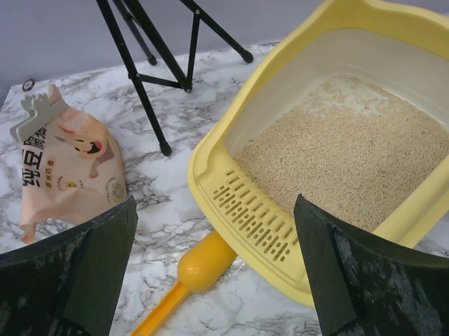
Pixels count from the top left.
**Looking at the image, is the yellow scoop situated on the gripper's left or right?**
left

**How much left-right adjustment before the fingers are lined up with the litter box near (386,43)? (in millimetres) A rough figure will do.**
right: 236 mm

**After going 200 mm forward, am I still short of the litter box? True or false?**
true

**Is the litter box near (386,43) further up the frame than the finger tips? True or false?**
true

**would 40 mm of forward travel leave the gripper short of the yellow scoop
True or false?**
true

